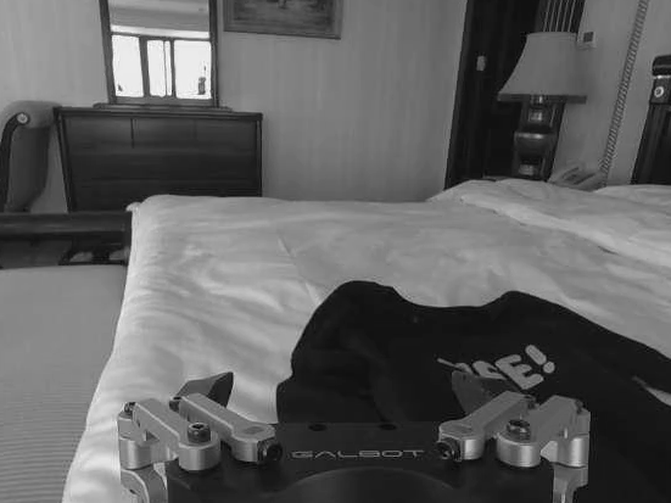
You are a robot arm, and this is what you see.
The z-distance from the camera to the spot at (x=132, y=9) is 9.6 feet.
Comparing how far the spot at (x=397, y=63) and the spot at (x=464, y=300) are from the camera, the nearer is the spot at (x=464, y=300).
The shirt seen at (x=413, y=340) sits 2.0 feet from the camera.
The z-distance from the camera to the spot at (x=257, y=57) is 10.7 feet.
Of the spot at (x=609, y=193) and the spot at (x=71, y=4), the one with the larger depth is the spot at (x=71, y=4).
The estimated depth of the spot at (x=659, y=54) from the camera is 7.1 feet.
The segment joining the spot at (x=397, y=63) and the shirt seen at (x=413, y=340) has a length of 10.9 feet.
